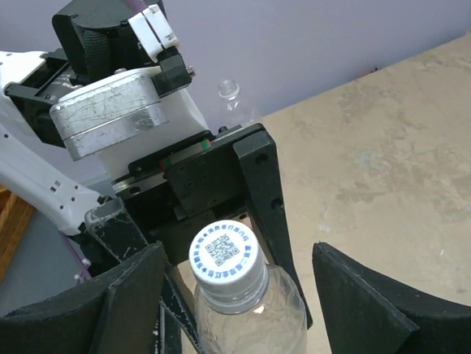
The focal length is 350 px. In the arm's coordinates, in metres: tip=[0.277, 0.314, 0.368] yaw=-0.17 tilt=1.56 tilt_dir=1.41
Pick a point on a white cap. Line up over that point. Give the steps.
White cap: at (224, 255)
Where the gripper would land: (238, 249)
Gap right in the picture: about -0.005 m
Gap up in the picture: about -0.003 m
Picture right, in the arm's axes = (cos(yaw), sin(yaw)) = (cos(-0.17), sin(-0.17)) = (0.986, -0.169)
Picture up, in the arm's axes = (-sin(yaw), cos(yaw)) = (0.169, 0.986)
Move = gap right * picture right + gap up * picture up = -0.005 * (0.986, -0.169) + (-0.003) * (0.169, 0.986) = (-0.005, -0.002) m
New position = tip + move = (0.277, 0.314) + (-0.005, -0.002) = (0.272, 0.312) m
Distance to move = sqrt((-0.005)^2 + (-0.002)^2) = 0.005 m
Lined up before moving (within 0.02 m)? 0.005 < 0.02, so yes
